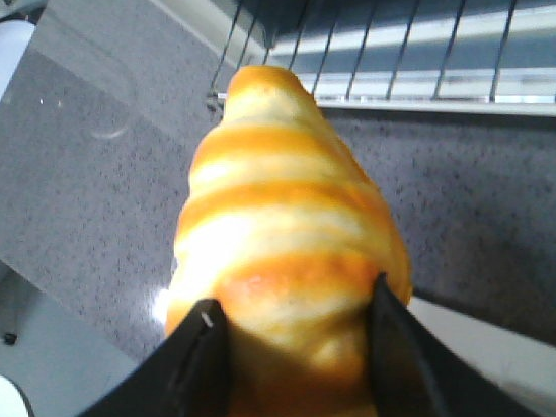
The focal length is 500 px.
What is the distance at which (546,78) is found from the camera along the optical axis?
21.4 centimetres

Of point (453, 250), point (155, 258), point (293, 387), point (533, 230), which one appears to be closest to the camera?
point (293, 387)

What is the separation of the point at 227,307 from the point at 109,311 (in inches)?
14.14

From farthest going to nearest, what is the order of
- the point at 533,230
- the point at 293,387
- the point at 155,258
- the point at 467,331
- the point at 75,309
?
the point at 75,309
the point at 155,258
the point at 533,230
the point at 467,331
the point at 293,387

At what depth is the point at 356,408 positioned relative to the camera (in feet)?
0.34

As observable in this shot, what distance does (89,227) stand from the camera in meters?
0.51

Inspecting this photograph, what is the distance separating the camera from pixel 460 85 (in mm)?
240

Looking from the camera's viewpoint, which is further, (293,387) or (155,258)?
(155,258)

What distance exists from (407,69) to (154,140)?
0.30 m

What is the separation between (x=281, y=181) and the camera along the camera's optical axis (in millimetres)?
116

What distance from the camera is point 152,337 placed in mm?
382

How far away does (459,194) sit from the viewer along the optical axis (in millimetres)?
261

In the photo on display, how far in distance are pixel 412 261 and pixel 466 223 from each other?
34mm

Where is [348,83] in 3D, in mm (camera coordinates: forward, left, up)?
(286, -41, 72)

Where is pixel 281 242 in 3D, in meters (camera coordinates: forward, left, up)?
(0.107, -0.001, -0.007)

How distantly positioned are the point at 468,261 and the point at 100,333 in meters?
0.31

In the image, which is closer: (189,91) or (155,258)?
(155,258)

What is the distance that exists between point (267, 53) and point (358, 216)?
246mm

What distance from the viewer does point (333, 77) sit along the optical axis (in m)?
0.29

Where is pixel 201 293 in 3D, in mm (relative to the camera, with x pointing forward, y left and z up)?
(110, 17, -18)

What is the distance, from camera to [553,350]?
18.1 cm

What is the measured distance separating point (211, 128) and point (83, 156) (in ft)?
0.73
